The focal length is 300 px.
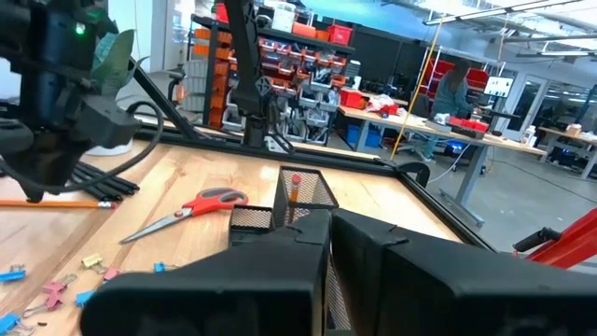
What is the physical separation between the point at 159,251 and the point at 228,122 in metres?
1.976

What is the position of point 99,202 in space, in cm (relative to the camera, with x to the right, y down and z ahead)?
(-26.5, 4.3, 39.6)

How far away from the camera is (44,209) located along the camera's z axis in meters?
0.360

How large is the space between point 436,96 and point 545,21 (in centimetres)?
244.3

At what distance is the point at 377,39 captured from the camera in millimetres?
3946

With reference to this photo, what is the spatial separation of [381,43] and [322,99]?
7.538ft

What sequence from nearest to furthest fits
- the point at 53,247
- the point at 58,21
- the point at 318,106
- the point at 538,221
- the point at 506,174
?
the point at 58,21 → the point at 53,247 → the point at 318,106 → the point at 538,221 → the point at 506,174

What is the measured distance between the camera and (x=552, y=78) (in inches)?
171.62

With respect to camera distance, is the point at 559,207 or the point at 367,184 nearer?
the point at 367,184

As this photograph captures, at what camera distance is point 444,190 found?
313.9 centimetres

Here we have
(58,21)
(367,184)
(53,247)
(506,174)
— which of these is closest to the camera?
(58,21)

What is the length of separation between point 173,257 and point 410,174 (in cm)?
60.3

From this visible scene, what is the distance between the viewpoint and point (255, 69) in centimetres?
59.6

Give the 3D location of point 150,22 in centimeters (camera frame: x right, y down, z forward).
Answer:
(-185.6, -181.9, 372.5)

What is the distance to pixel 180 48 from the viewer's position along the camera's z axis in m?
4.027

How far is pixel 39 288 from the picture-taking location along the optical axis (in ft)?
0.851

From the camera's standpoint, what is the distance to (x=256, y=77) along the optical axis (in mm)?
607

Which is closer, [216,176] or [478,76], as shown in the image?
[216,176]

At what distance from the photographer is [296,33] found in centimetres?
212.1

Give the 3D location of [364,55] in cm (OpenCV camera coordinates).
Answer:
(85.1, -150.2, 398.3)

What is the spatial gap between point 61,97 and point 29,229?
149 mm

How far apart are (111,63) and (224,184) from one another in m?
0.266
